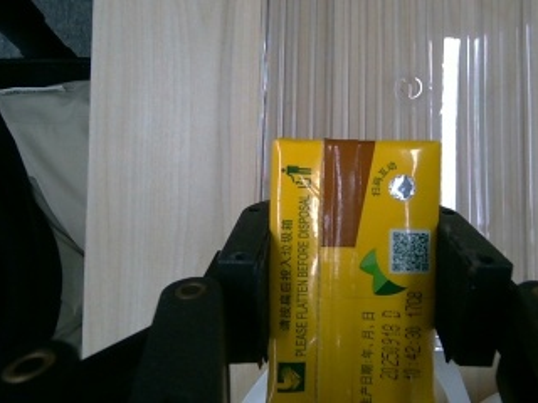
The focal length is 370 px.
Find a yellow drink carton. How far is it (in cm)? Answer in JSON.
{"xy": [355, 269], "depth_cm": 7.2}
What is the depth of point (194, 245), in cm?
21.2
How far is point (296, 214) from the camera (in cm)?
7.3
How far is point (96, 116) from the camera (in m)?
0.215
